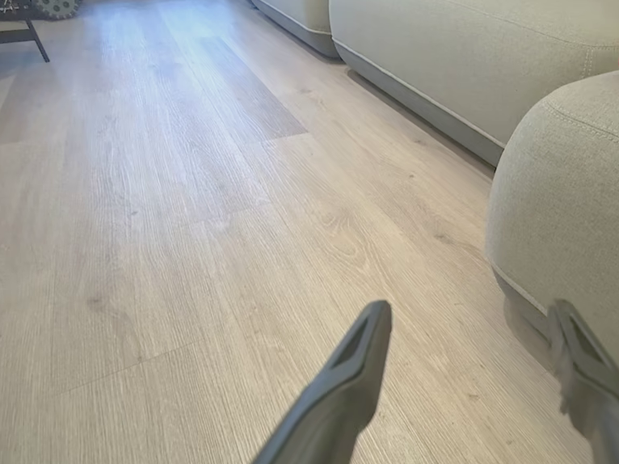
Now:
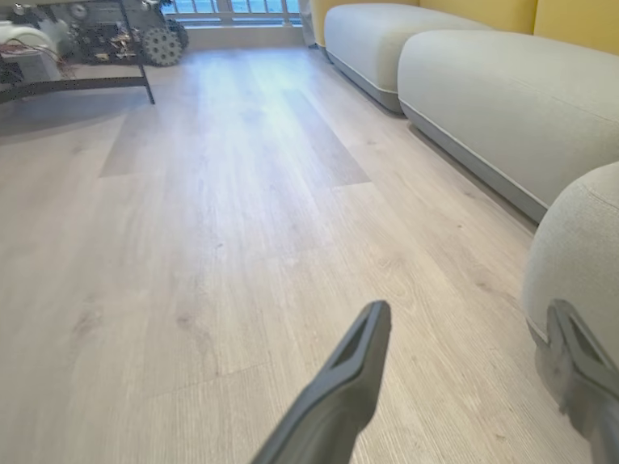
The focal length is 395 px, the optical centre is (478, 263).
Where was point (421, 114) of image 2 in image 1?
[359, 54]
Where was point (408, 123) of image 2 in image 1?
[346, 68]
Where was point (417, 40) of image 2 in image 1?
out of view
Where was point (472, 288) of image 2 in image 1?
[430, 240]
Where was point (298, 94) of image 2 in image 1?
[218, 42]
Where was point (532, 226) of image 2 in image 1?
[490, 171]
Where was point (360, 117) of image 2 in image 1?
[291, 64]
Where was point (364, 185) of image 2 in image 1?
[300, 137]
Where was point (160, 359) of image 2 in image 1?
[69, 348]
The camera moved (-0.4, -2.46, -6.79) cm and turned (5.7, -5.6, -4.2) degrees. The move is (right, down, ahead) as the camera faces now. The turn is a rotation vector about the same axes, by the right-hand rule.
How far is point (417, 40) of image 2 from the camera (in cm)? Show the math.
Match in image 1: out of view, so can't triangulate
Depth by eye ≈ 143.6 cm
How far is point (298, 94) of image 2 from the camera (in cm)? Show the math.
Match in image 1: (218, 42)
Lens distortion: too large to triangulate
Depth by eye ≈ 194.0 cm
